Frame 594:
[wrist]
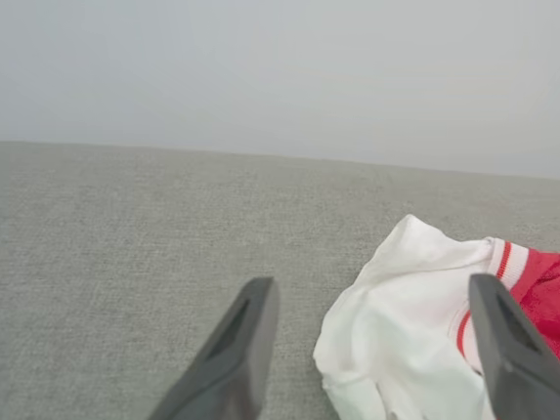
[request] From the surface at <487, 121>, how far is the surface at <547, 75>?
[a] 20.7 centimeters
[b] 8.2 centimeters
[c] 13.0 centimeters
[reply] b
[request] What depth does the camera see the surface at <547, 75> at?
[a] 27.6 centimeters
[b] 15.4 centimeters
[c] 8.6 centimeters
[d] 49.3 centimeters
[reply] d
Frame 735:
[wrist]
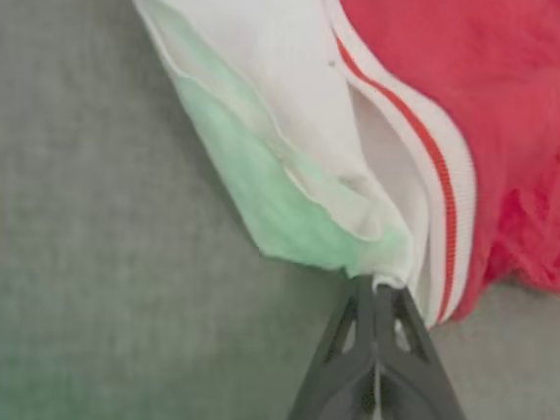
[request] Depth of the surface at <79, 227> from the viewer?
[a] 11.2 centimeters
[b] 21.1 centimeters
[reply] a
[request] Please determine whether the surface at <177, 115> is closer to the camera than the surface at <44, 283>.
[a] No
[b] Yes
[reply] a
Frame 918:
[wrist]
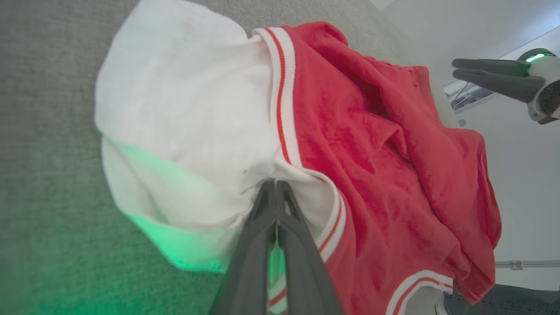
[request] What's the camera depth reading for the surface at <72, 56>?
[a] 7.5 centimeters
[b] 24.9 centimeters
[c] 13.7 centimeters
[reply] a
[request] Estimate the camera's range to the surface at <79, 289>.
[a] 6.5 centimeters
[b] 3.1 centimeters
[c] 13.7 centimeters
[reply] a
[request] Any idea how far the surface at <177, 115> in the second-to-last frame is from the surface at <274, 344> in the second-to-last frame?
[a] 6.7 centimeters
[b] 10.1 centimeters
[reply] a
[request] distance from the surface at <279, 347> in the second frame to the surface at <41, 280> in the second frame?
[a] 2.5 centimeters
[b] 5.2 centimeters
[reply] b
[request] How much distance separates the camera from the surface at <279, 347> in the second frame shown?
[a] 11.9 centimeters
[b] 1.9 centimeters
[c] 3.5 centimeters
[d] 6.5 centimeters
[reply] a
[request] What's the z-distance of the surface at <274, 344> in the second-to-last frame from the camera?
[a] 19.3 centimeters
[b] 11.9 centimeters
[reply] b
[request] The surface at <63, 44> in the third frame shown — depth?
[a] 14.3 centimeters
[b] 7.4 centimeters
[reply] b
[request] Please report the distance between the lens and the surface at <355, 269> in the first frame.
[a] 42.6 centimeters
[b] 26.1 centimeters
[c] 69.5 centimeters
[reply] b
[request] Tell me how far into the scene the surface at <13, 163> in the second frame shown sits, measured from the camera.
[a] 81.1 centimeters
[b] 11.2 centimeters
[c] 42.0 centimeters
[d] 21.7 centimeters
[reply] b
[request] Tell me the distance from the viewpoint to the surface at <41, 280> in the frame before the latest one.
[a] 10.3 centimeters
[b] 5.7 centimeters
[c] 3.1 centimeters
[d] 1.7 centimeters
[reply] a
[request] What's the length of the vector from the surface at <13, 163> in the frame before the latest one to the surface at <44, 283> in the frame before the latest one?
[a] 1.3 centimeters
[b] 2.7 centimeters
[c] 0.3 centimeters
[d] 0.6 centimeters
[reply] b
